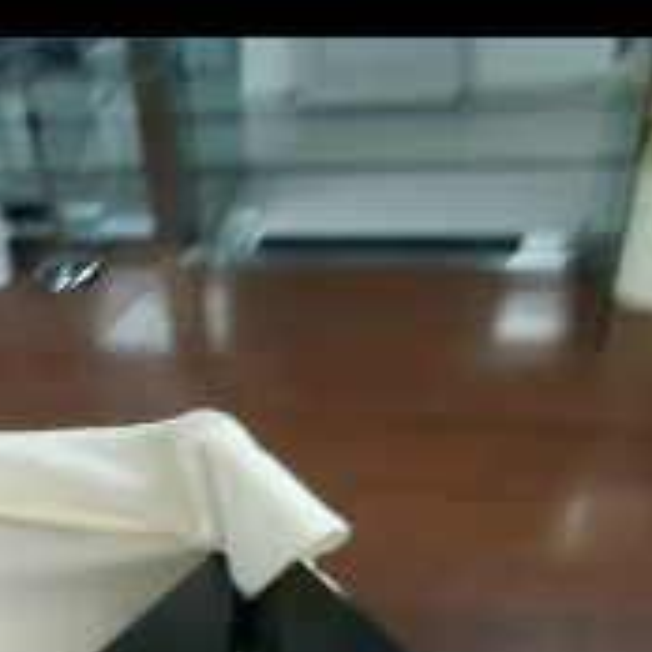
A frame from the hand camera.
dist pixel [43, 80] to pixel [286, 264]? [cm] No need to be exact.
50cm.

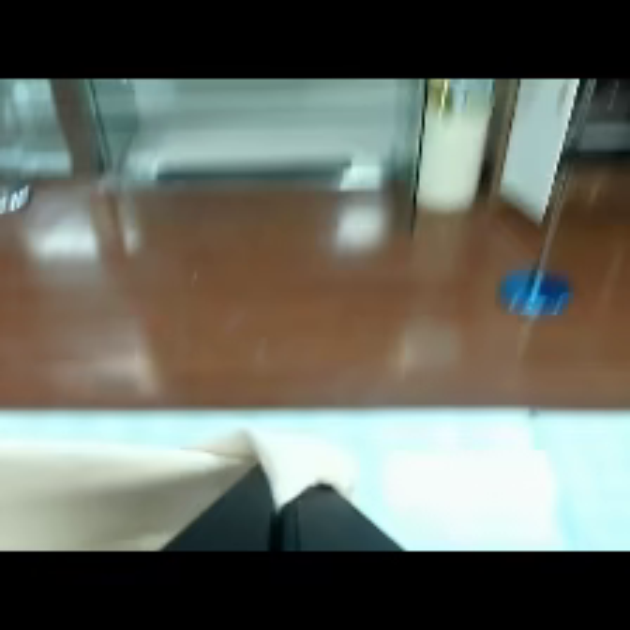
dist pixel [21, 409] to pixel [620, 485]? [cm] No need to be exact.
78cm.

